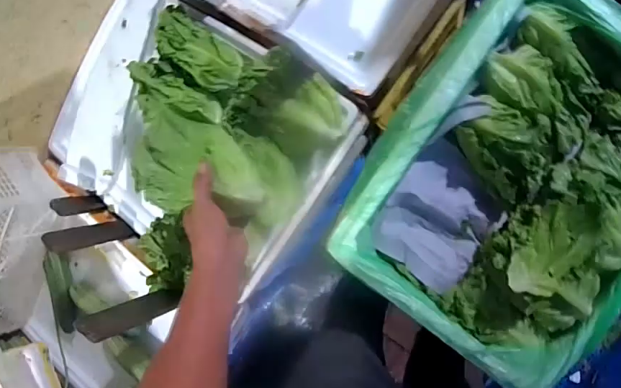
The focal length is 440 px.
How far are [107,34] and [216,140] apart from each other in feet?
1.619

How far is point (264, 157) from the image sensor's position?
2.314 feet

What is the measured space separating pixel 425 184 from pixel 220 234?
34.2cm

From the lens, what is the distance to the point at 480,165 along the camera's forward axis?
63.6 centimetres

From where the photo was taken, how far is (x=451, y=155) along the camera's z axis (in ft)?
2.245

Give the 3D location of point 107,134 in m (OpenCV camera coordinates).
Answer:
(-0.418, -0.130, 0.841)

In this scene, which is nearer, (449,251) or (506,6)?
(506,6)

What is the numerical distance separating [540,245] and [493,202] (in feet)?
0.335

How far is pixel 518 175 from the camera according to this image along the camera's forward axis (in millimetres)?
616

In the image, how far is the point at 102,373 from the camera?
0.969 metres

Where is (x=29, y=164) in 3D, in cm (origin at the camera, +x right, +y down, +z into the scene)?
(-65.6, -8.1, 88.3)

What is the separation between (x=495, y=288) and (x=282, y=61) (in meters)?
0.509

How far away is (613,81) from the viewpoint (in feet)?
1.970

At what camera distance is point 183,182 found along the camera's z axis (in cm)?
56.9

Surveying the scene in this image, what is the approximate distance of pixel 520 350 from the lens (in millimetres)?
615

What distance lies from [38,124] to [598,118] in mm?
1138

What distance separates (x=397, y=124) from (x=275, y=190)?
22.5cm

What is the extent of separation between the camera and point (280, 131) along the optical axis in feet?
2.397

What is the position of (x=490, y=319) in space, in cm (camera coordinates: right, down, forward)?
(28.6, 19.3, 63.6)
